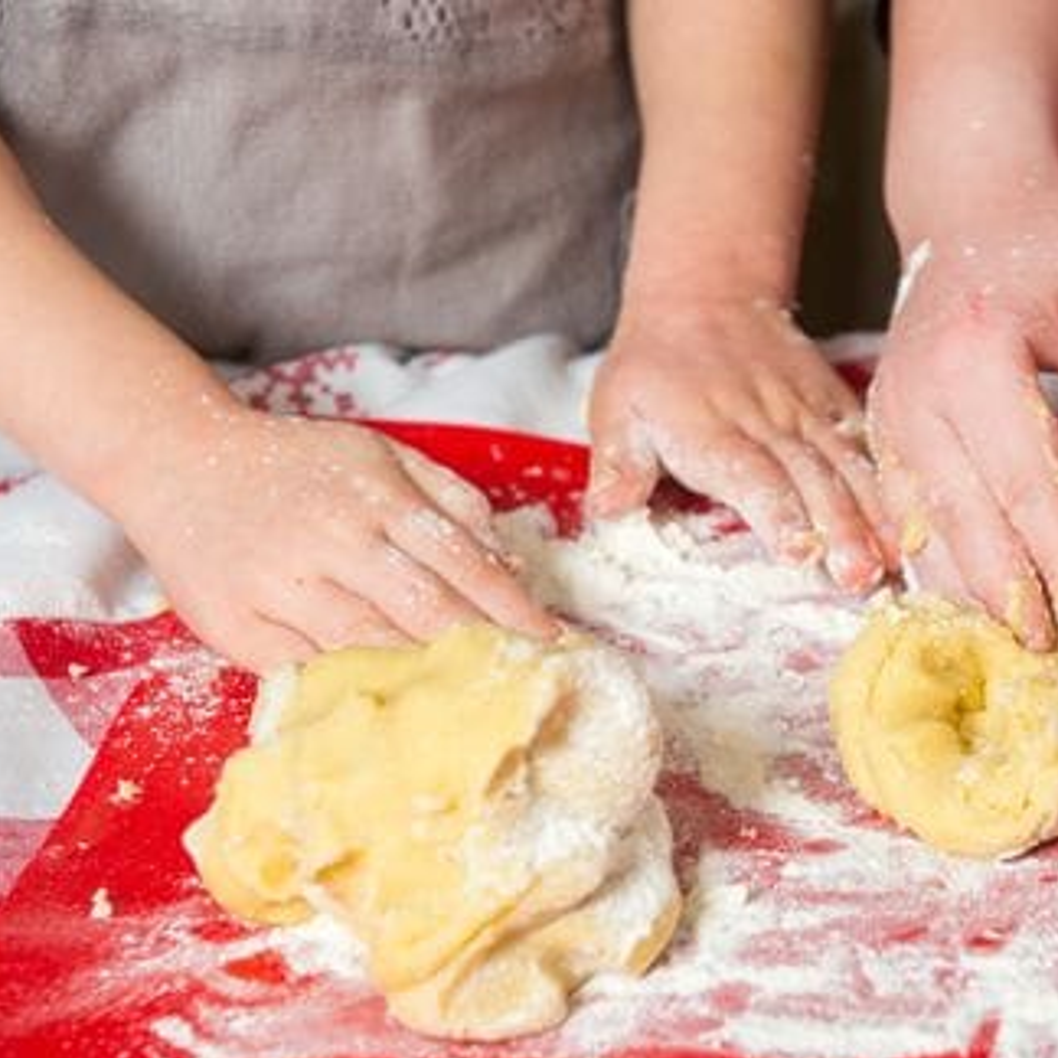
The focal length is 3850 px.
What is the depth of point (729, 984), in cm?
97.3
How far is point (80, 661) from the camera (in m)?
1.13
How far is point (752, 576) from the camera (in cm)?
118.2
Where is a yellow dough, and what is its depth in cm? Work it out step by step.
Location: (455, 821)
Opposite edges: (220, 782), (671, 860)
Apparent size = √((671 − 220)² + (860 − 782)²) = 458 px
True size ≈ 11.5 cm
Distance from the camera = focal length × true size ÷ apparent size = 3850 × 11.5 ÷ 458 = 96.7 cm
